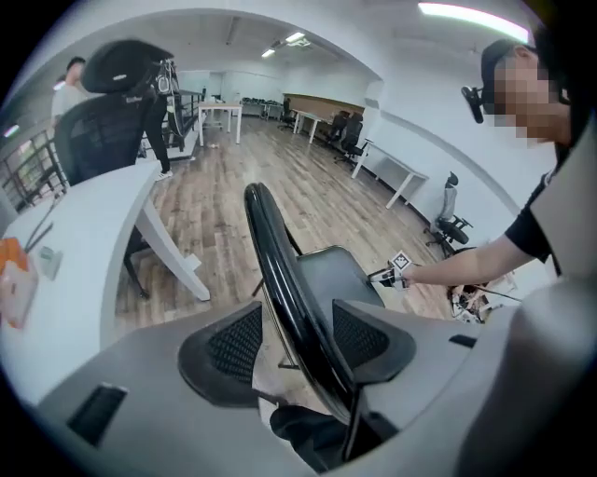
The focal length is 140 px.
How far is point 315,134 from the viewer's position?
402.7 cm

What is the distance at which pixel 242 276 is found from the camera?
86.2cm

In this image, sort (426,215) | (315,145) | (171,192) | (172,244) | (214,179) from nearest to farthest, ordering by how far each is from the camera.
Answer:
(172,244), (171,192), (214,179), (426,215), (315,145)

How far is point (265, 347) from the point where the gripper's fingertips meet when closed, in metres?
0.788

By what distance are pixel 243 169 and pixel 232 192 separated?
1.956 ft

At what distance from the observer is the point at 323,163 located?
105.64 inches

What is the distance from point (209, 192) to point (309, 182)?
1307mm

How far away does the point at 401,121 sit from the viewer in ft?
6.614

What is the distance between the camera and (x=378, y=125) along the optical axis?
2.453 m

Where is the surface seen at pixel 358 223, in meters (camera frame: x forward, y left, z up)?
(1.591, -0.714, 0.130)

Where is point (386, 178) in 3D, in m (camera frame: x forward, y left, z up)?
(2.756, -1.992, 1.262)

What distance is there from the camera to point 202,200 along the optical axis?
47.47 inches

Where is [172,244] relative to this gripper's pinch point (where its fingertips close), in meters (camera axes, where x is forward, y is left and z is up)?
(0.246, 0.409, 0.020)

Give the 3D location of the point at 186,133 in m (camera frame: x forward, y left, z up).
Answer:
(1.908, 2.155, 1.929)

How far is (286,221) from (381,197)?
198.2cm

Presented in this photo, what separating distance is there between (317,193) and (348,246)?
85.9 cm

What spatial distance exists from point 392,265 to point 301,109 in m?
6.048

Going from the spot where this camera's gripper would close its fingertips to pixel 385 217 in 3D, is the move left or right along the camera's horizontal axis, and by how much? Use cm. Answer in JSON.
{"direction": "right", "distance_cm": 127.9}

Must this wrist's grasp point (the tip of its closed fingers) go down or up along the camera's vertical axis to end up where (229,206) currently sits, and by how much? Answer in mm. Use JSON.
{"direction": "up", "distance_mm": 317}

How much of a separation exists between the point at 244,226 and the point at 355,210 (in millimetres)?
1391

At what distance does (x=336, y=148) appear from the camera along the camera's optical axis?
12.083 ft

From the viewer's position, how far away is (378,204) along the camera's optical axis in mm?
2092

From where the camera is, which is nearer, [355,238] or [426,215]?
[355,238]

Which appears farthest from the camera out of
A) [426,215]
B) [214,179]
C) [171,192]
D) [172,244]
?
[426,215]

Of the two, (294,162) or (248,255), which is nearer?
(248,255)

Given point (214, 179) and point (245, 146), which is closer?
point (214, 179)

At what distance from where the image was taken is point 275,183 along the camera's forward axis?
1.717 metres
